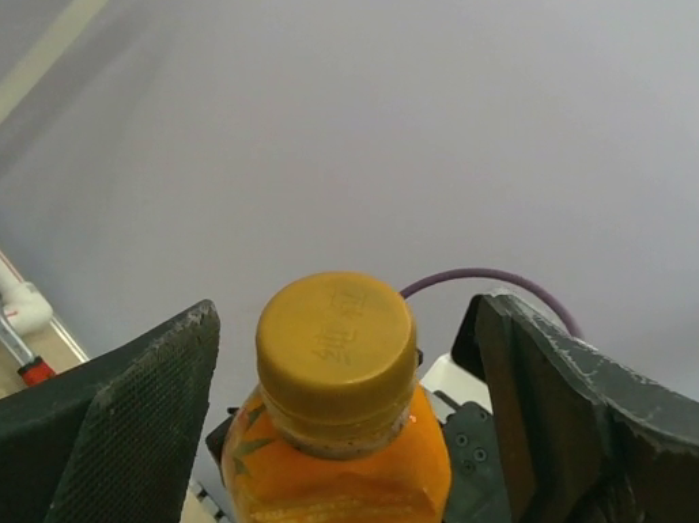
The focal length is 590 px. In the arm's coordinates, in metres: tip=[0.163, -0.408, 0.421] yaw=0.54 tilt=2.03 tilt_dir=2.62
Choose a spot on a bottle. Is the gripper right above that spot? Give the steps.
Bottle: pixel (335, 457)
Going straight down, the gripper lands at: (359, 304)
Offset right in the image: about 0.022 m (measured in the arm's xy plane; from this camera angle, the point appears left of the landing spot)
Offset up in the image: about -0.008 m
Image right, in the arm's axes = (cos(yaw), sin(yaw)) = (cos(0.54), sin(0.54)) = (0.858, 0.514)
Image up, in the arm's axes = (-sin(yaw), cos(yaw)) = (-0.514, 0.858)
Move = offset right * image right + offset up * image up = 0.022 * (0.858, 0.514) + (-0.008) * (-0.514, 0.858) = (0.023, 0.004) m
New position = tip + move = (0.163, -0.408) + (0.023, 0.004) = (0.186, -0.404) m
Length of the move = sqrt(0.023^2 + 0.004^2) = 0.023 m
Lined up (within 0.02 m)? 0.023 >= 0.02, so no
